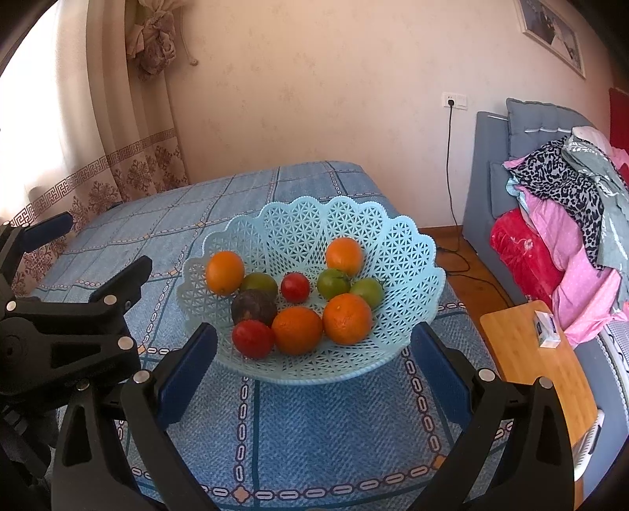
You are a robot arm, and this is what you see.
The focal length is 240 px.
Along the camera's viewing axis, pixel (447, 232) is 1471 millimetres out.
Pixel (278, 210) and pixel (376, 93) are 1116 millimetres apart.
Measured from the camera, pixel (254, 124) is 1070 millimetres away.
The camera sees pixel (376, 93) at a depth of 985 millimetres.
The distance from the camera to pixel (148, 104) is 836 millimetres.
